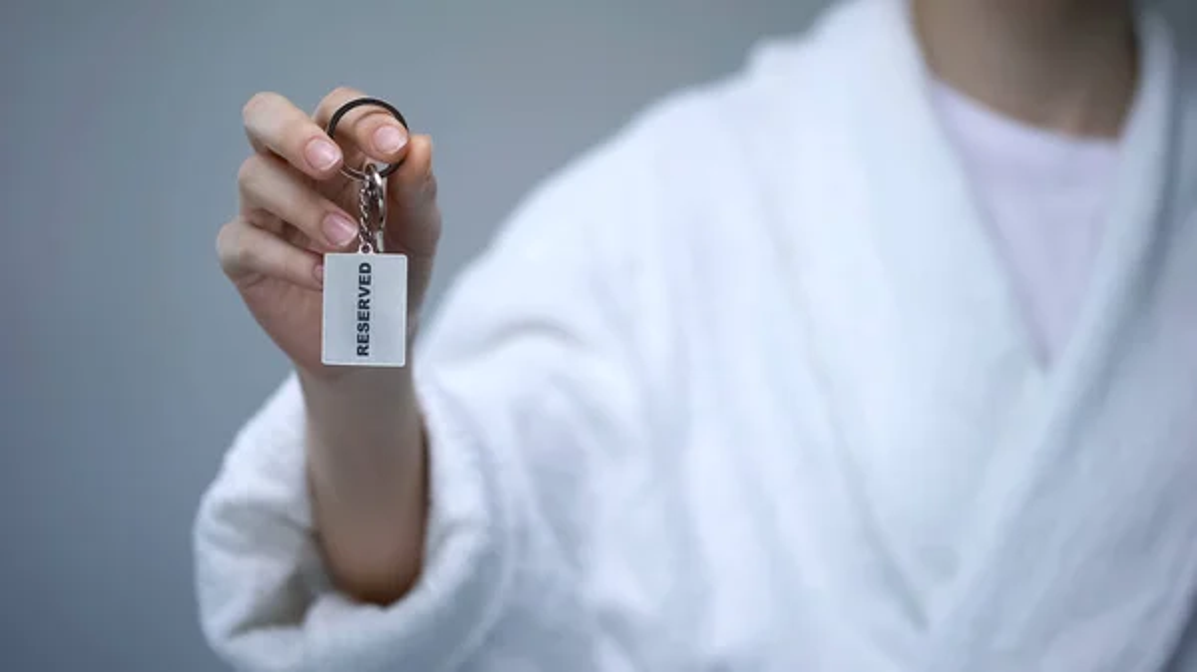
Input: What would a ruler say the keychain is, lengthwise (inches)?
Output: around 3.7in
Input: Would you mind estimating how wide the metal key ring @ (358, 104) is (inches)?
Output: around 1.2in
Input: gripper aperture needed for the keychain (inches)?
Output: around 1.1in
